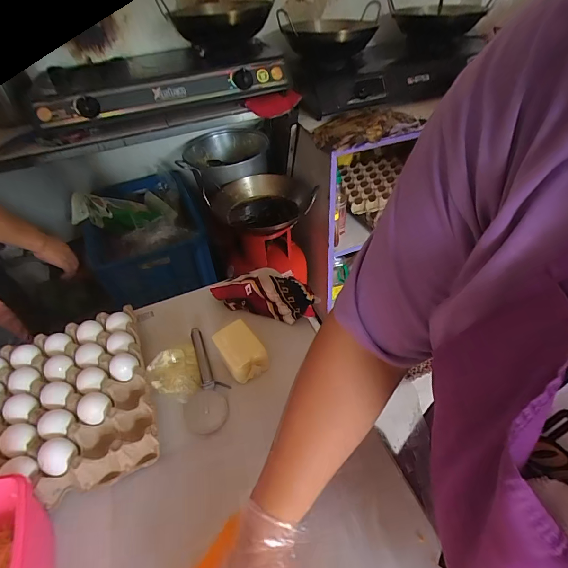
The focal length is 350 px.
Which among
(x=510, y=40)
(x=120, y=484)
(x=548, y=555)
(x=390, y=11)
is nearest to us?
(x=548, y=555)

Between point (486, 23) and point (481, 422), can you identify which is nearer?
point (481, 422)

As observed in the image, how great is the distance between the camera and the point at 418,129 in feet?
3.48

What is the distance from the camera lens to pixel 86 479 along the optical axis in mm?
439

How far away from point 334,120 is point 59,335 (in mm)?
934

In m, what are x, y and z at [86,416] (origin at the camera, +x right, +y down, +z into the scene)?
(-0.271, 0.182, 0.482)

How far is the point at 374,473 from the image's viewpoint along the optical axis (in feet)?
1.43

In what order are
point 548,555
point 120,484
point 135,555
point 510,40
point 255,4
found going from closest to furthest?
point 548,555 → point 510,40 → point 135,555 → point 120,484 → point 255,4

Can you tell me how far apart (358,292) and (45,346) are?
52.0cm

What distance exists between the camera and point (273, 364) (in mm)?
689

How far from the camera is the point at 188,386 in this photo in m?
0.54

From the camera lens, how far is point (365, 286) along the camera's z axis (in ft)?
0.97

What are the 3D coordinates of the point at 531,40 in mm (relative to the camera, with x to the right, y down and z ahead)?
(115, -113, 163)

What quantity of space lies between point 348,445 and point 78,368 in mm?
425

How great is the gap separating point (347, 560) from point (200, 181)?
3.785ft

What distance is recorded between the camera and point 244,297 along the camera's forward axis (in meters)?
0.63

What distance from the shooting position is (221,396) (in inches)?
20.58

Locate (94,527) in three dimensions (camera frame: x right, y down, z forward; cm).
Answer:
(-21.7, 27.9, 40.1)

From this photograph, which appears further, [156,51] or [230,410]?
[156,51]

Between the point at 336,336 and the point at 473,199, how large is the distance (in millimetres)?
177

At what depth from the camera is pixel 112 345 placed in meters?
0.55

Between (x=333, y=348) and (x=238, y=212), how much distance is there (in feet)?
3.08

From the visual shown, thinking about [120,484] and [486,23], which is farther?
[486,23]
